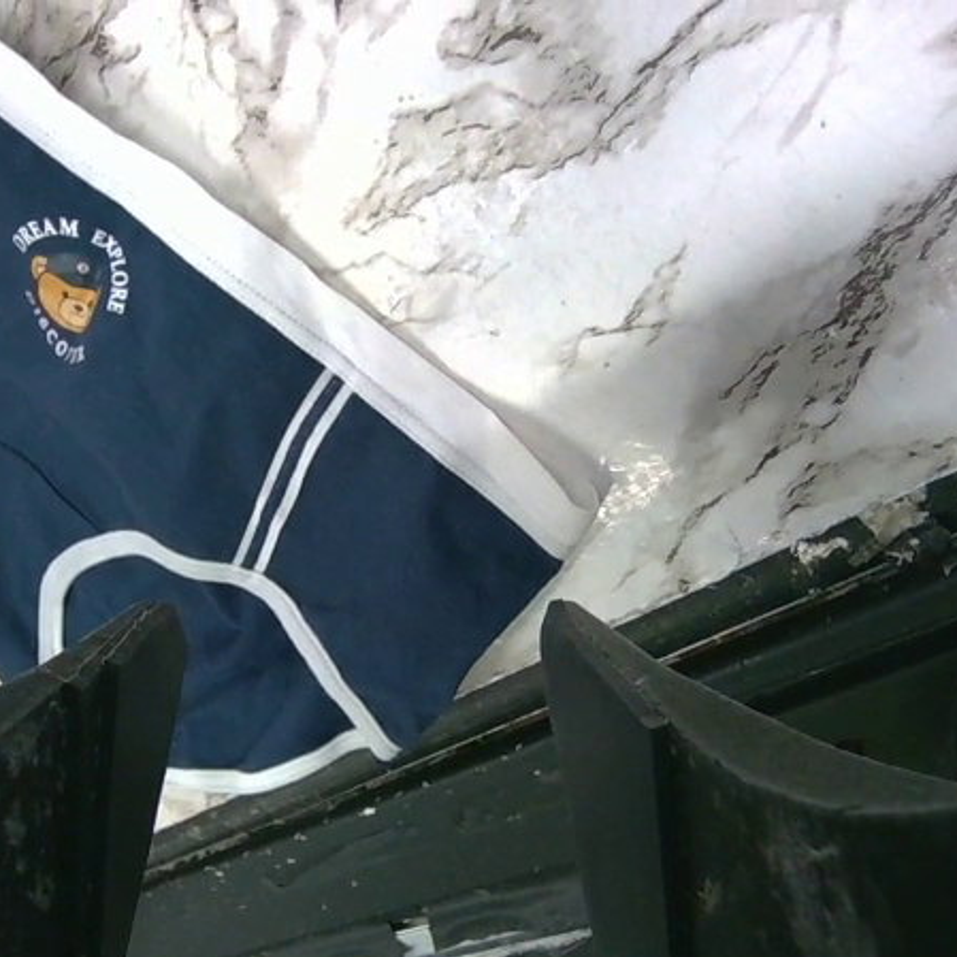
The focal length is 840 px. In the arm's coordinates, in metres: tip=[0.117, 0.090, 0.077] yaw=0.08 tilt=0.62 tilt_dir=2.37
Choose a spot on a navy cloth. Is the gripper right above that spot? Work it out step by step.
Navy cloth: pixel (111, 395)
Where the gripper would land: (488, 496)
Gap right in the picture ~ -0.110 m
Gap up in the picture ~ 0.017 m
Picture right, in the arm's axes = (cos(yaw), sin(yaw)) = (cos(0.08), sin(0.08)) = (0.997, 0.080)
Picture up, in the arm's axes = (-sin(yaw), cos(yaw)) = (-0.080, 0.997)
Move = gap right * picture right + gap up * picture up = -0.110 * (0.997, 0.080) + 0.017 * (-0.080, 0.997) = (-0.111, 0.008) m
Target = tip + move = (0.117, 0.090) + (-0.111, 0.008) = (0.006, 0.098) m
Distance to move = sqrt((-0.111)**2 + 0.008**2) = 0.111 m
Lined up (within 0.02 m)? 0.111 >= 0.02, so no
